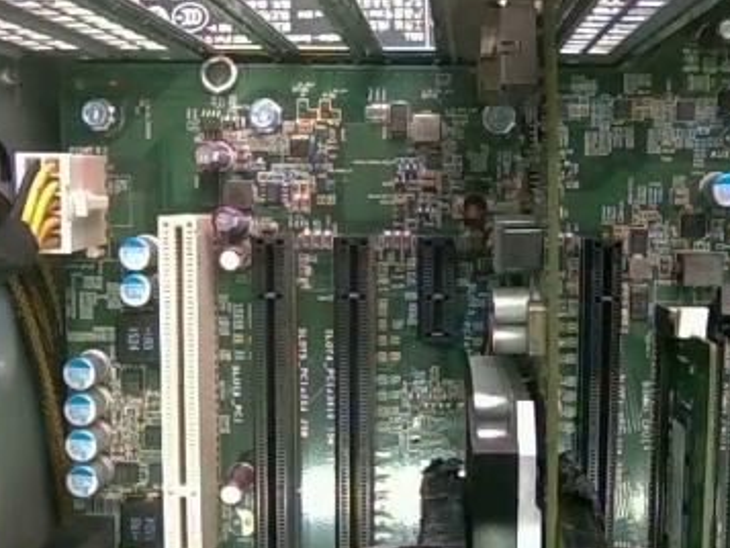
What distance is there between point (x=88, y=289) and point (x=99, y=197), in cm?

Approx. 2.6 cm

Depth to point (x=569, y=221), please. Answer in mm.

Approx. 199 mm

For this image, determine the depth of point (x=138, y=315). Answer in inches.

Approx. 8.2 in

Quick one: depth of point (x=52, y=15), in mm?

Approx. 157 mm

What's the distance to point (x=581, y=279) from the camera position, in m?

Approx. 0.197 m

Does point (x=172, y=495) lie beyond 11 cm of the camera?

Yep

